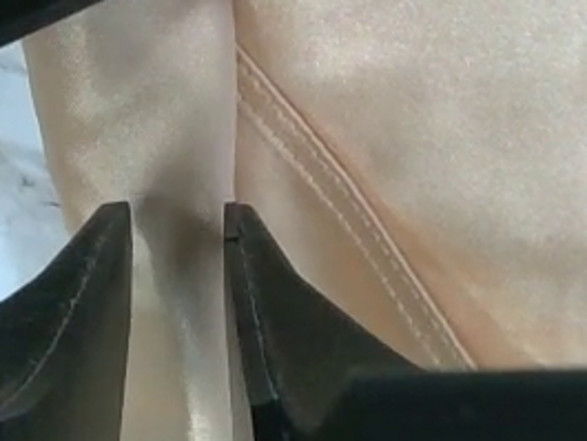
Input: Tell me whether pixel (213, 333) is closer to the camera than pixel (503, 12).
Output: No
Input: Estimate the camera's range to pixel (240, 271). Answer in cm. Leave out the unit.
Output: 11.3
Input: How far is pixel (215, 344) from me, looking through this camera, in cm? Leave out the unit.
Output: 18.1
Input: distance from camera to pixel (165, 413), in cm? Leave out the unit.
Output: 18.8
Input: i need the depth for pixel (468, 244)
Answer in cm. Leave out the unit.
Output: 17.7
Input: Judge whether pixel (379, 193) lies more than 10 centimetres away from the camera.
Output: Yes
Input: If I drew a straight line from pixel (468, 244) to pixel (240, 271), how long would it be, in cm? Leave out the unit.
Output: 7.6
